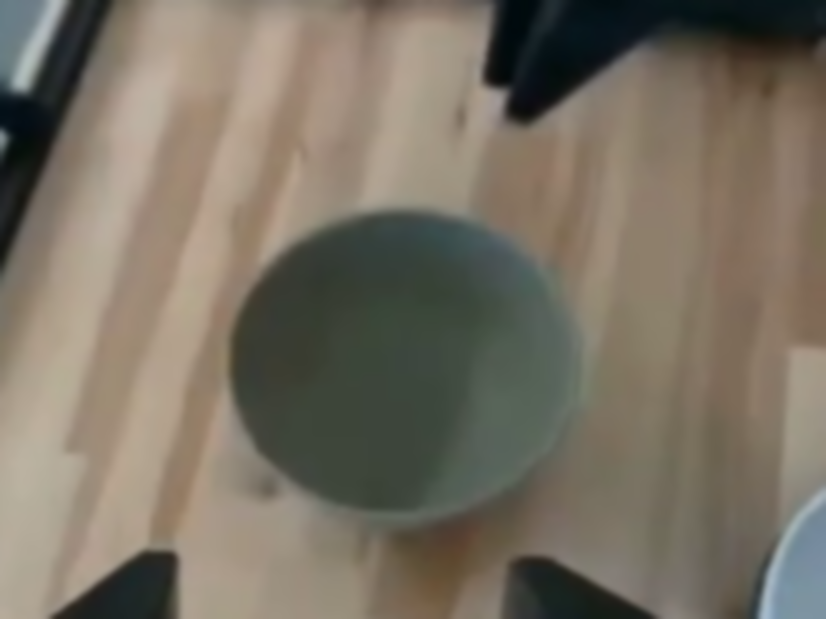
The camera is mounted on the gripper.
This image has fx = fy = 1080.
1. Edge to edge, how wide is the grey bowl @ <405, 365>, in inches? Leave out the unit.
5.9
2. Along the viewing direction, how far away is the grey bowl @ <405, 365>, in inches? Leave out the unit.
20.3
